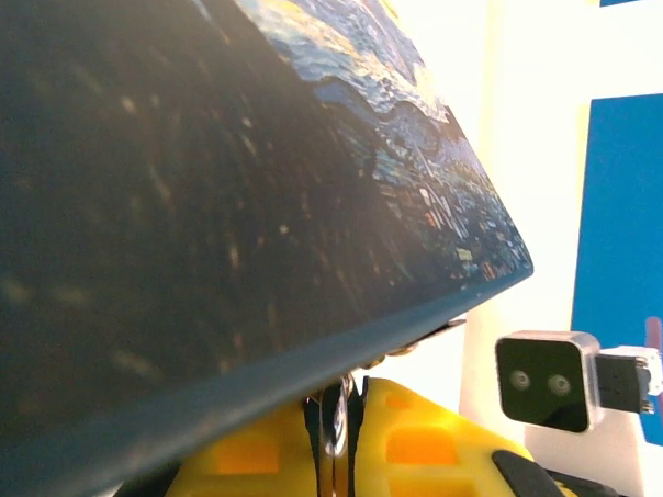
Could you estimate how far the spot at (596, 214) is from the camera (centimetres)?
The spot at (596, 214) is at a depth of 54.4 cm.

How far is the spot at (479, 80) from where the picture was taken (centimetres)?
The range from the camera to the spot at (479, 80) is 55.7 cm.

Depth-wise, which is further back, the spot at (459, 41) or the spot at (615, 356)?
Of the spot at (459, 41) and the spot at (615, 356), the more distant from the viewpoint is the spot at (459, 41).

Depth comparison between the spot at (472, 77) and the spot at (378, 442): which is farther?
Depth comparison of the spot at (472, 77) and the spot at (378, 442): the farther is the spot at (472, 77).

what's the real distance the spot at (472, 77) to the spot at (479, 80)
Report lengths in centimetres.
From the spot at (472, 77) to the spot at (479, 80) it is 3.8 cm.

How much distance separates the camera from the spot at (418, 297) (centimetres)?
From the lens, the spot at (418, 297) is about 7.9 cm away.

